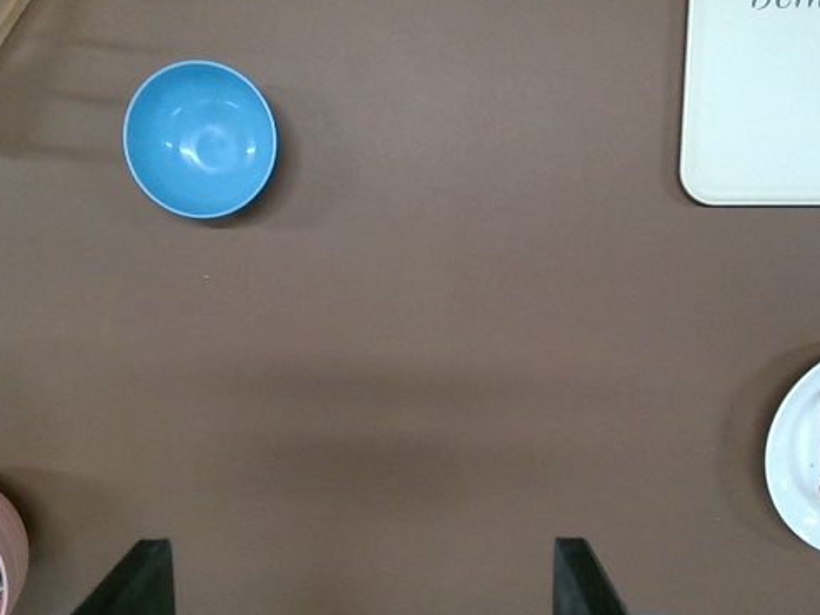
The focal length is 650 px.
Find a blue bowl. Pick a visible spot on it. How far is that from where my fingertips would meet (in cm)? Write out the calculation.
Where the fingertips would meet: at (365, 551), depth ≈ 16.4 cm
Blue bowl: at (198, 125), depth ≈ 59.4 cm
Ahead = object depth - fingertip depth = 59.4 - 16.4 = 43.0 cm
Right of the fingertips ≈ -18.2 cm
Down from the fingertips ≈ -23.1 cm
Straight-line distance = √(ahead² + right² + down²) = √(43.0² + (-18.2)² + (-23.1)²) = 52.1 cm
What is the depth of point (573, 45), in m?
0.60
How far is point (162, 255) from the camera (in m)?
0.63
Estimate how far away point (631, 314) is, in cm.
63.1
